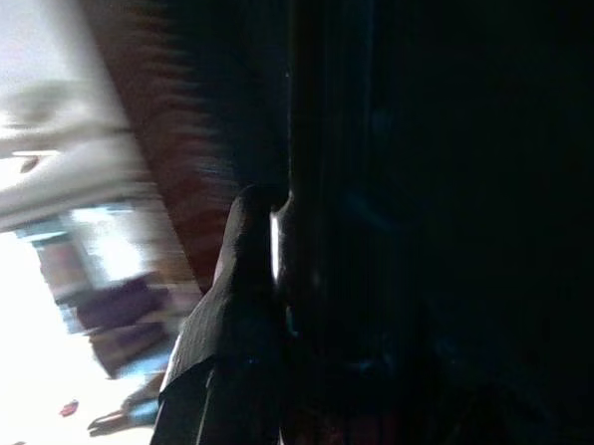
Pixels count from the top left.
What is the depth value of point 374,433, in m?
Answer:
0.066m.
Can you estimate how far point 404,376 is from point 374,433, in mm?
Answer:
11mm
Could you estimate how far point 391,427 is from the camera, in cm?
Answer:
Roughly 6.5cm from the viewpoint.
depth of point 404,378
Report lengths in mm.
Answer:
The camera is 63mm from point 404,378.
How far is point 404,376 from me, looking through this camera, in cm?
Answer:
About 6.3cm from the camera.
